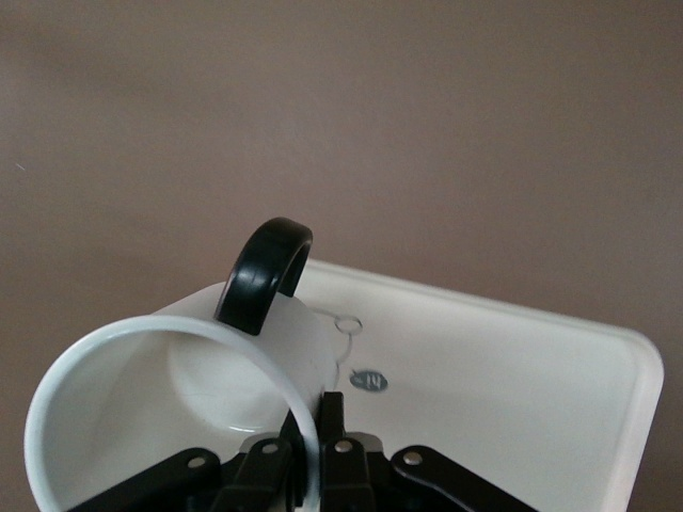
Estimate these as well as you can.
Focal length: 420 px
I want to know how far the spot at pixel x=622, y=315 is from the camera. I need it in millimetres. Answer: Approximately 300 millimetres.
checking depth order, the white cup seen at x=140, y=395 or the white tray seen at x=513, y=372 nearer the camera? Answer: The white cup.
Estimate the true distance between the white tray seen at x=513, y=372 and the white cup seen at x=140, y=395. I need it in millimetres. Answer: Approximately 250 millimetres.
